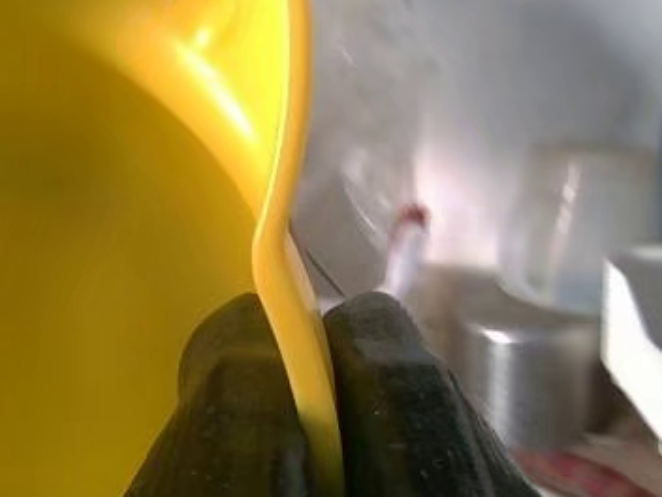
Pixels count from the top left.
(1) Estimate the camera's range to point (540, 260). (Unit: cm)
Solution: Approximately 44.3 cm.
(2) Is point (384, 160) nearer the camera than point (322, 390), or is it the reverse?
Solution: Point (322, 390) sits closer.
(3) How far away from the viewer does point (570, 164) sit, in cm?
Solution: 44.0 cm from the camera.
